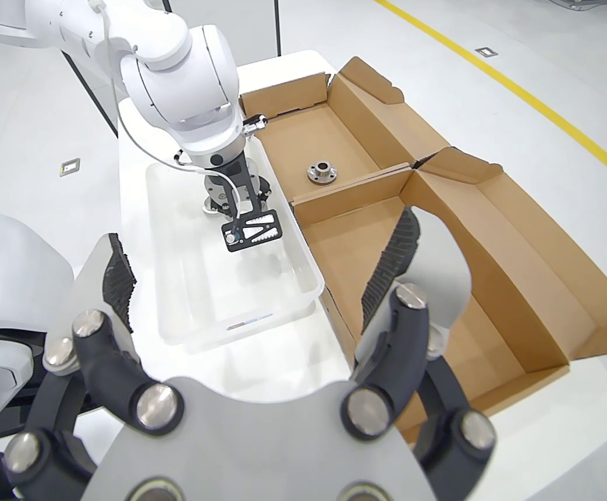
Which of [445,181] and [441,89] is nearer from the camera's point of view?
[445,181]

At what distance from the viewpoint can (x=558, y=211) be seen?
1333mm

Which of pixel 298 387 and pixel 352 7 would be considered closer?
pixel 298 387

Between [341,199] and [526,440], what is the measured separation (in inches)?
15.01

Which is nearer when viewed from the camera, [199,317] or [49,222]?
[199,317]

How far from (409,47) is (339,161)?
2124 millimetres

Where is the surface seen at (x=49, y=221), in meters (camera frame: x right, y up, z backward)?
(-1.246, 0.131, -1.210)

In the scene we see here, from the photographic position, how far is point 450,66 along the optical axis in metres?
1.885

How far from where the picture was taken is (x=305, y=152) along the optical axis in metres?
0.571

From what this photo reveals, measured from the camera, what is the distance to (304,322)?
41.4cm

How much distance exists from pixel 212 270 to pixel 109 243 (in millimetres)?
363

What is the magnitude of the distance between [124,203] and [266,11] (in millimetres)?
860

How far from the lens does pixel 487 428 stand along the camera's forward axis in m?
0.076

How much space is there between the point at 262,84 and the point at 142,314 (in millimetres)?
619

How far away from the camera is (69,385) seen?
69 mm

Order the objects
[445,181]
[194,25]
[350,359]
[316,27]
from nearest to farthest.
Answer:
1. [350,359]
2. [445,181]
3. [194,25]
4. [316,27]

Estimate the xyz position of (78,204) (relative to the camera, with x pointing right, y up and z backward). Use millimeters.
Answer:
(-1133, 223, -1254)

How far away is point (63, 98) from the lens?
168.3 cm

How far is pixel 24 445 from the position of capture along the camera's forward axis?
56mm

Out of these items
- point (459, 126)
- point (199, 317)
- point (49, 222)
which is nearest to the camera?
point (199, 317)

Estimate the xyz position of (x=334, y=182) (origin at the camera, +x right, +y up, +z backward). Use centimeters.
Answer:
(5.5, 13.0, -53.2)

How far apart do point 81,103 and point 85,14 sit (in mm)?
2124

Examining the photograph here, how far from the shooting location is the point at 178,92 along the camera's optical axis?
0.227m
